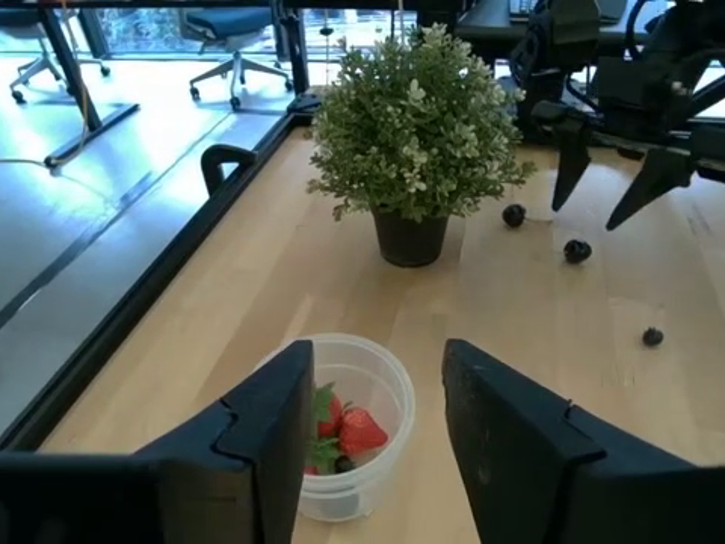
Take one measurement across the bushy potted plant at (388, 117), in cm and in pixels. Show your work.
Physical size: about 16.5 cm
Endpoints: (341, 65), (474, 212)
Apparent size = sqrt((474 - 341)^2 + (212 - 65)^2) = 198 px
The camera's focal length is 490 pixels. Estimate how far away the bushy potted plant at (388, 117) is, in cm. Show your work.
Depth = focal length * physical size / apparent size = 490 * 16.5 / 198 = 40.8 cm
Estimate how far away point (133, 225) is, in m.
2.108
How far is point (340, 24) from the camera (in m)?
2.463
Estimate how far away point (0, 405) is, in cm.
143.7
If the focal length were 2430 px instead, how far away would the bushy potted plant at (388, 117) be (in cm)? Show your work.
Depth = focal length * physical size / apparent size = 2430 * 16.5 / 198 = 202.5 cm
